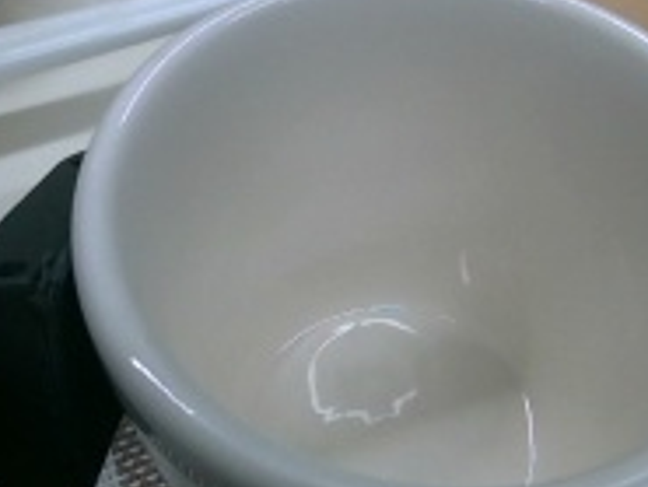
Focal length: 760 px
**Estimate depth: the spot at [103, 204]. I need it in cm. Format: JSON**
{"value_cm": 8.0}

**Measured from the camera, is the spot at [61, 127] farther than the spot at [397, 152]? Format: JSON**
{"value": true}

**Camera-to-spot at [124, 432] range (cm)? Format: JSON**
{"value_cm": 12.6}

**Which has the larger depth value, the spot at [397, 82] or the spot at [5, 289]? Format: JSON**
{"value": "spot at [397, 82]"}

